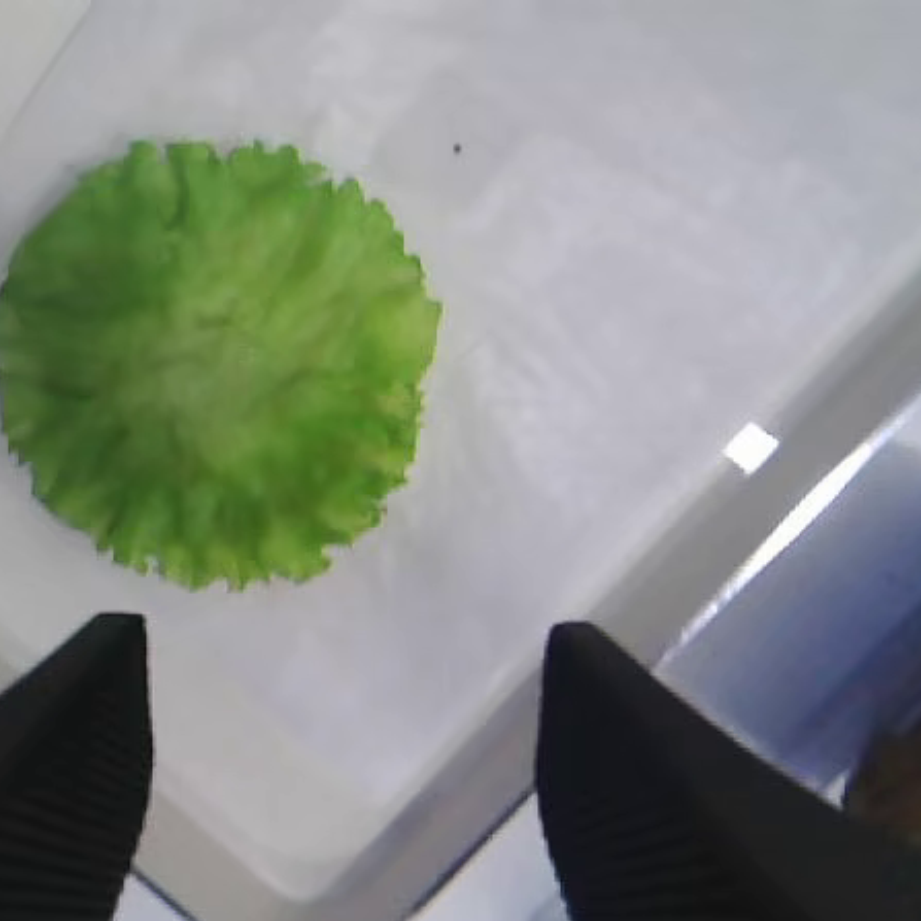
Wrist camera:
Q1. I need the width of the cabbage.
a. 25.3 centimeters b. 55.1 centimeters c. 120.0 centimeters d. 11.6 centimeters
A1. d.

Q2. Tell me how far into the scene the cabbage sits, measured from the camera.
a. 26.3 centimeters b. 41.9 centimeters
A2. a.

